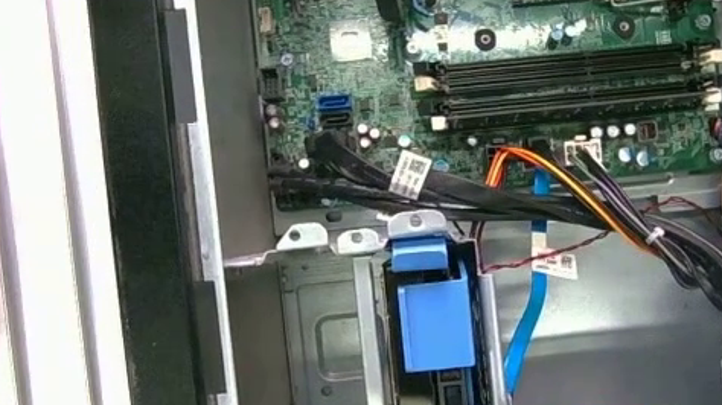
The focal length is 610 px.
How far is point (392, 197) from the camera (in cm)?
25.9
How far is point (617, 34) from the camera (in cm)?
32.2
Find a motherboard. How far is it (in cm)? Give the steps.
Location: (440, 15)
Edges: (256, 17), (713, 17)
Span in the image = 713 − 256 = 457 px
Real span ≈ 24.2 cm
Distance from the camera = focal length × real span ÷ span in the image = 610 × 24.2 ÷ 457 = 32.3 cm
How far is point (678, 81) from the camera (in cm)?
31.6
